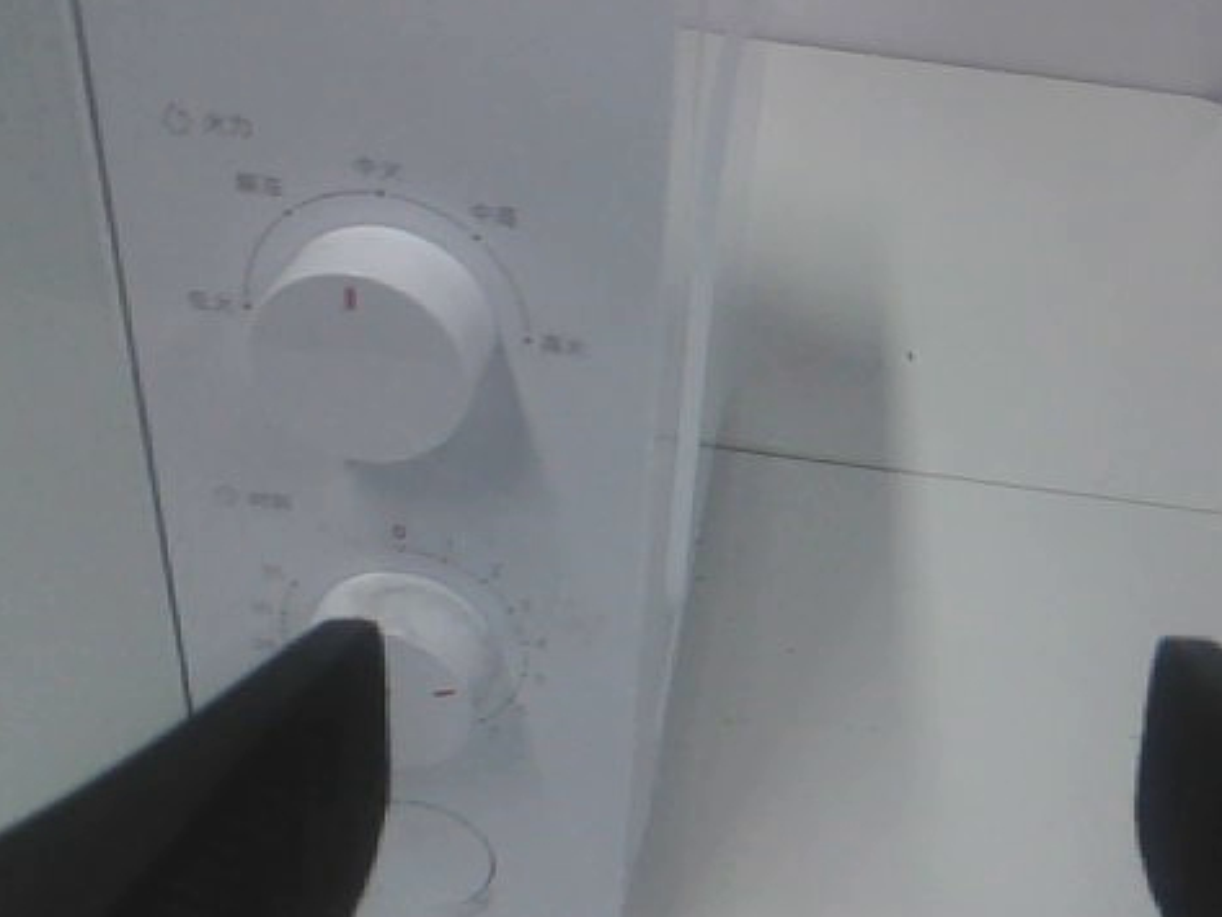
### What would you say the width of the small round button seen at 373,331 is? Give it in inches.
Somewhere near 1.4 in.

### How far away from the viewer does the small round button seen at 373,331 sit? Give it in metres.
Roughly 0.205 m.

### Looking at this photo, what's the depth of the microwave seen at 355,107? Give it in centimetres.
It's about 20.2 cm away.

